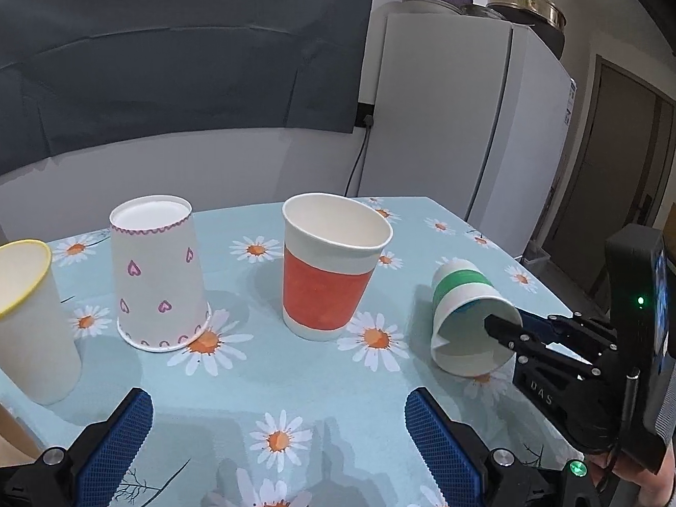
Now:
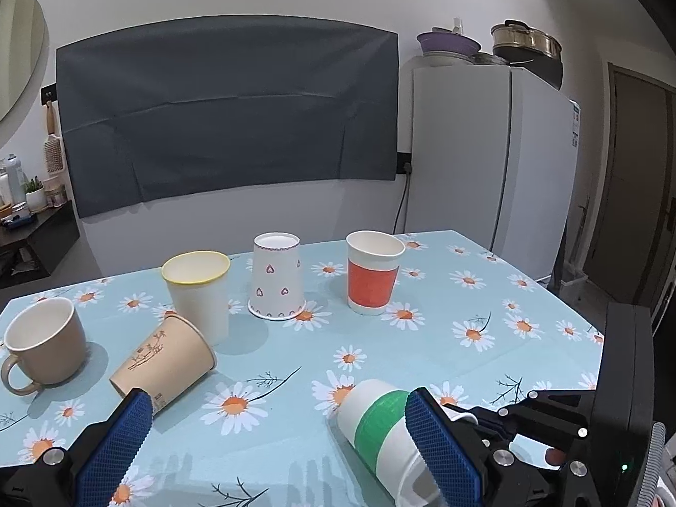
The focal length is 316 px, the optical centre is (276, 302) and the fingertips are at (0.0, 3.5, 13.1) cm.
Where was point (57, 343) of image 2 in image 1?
out of view
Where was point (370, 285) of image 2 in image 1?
[322, 295]
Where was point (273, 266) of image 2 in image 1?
[138, 264]
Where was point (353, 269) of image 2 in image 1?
[294, 266]
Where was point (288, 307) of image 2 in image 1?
[174, 331]
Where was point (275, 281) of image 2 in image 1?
[147, 289]
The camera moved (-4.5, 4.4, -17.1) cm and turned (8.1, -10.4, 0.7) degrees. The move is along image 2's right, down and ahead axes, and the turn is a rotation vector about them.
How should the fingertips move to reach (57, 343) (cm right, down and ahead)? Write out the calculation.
In image 1: out of view, so can't triangulate
Depth by eye: about 26.1 cm
Right of the camera: about -22.2 cm
Down from the camera: about 4.2 cm
From the fingertips = (right, down, depth) - fingertips = (-22.2, 4.2, 26.1) - (0.0, 3.5, 13.1) = (-22.2, 0.7, 13.0) cm
Would closing now pinch that exact spot? no
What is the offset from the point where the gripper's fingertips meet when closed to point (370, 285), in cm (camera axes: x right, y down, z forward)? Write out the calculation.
In image 1: (322, 295)
Lens distortion: small
With the camera's turn undone = (322, 295) rotated by (-8.1, 10.4, -0.7) degrees = (384, 340)
Parallax in y = 340 - 285 = 55 px
Pixels from centre = 340 - 302 = 38 px
Depth = (focal length * move down - pixels from centre * move ahead) / parallax = (316 * 4.4 - 38 * (-17.1)) / 55 = (1390.4 - (-649.8)) / 55 = 2040.2 / 55 = 37.1 cm
Right of the camera: about 11.3 cm
Down from the camera: about -2.1 cm
From the fingertips = (right, down, depth) - fingertips = (11.3, -2.1, 37.1) - (0.0, 3.5, 13.1) = (11.3, -5.6, 24.0) cm
Would closing now pinch that exact spot? no
